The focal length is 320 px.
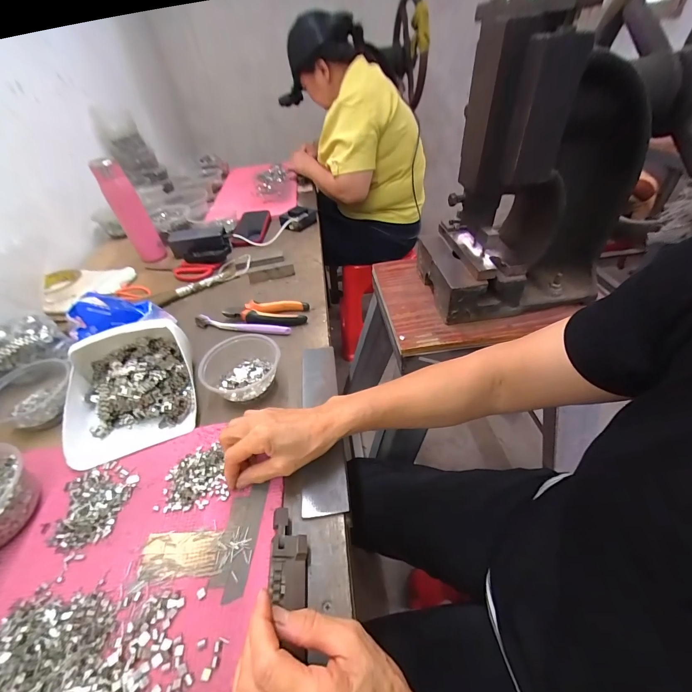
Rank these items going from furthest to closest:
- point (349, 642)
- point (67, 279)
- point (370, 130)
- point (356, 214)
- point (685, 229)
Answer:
1. point (356, 214)
2. point (370, 130)
3. point (67, 279)
4. point (685, 229)
5. point (349, 642)

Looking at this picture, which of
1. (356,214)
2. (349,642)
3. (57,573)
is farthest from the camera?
(356,214)

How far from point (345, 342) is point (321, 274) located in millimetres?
780

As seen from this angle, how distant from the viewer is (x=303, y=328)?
1.819 feet

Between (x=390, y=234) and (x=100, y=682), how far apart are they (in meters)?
1.150

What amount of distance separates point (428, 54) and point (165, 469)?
163.7cm

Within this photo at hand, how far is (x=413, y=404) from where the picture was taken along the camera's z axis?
362 mm

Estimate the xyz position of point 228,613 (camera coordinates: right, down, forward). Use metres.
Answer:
(-0.100, 0.227, 0.273)

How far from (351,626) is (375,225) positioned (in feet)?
3.545

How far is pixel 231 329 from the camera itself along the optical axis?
56.4 cm

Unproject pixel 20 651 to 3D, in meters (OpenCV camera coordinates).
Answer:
(-0.260, 0.244, 0.256)

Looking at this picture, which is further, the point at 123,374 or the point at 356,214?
the point at 356,214

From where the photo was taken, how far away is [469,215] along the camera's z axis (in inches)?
21.04

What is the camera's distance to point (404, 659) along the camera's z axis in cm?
44.4

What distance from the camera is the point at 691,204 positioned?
43.9cm

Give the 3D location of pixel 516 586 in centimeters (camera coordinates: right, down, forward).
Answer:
(17.3, 24.4, 32.5)

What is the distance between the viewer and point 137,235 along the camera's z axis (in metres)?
0.755

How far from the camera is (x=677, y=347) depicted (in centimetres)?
21.3

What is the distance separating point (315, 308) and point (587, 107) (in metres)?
0.476

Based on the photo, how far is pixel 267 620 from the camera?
0.701 ft

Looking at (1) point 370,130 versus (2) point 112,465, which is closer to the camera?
(2) point 112,465

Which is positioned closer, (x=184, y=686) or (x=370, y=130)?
(x=184, y=686)

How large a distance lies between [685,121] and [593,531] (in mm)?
582
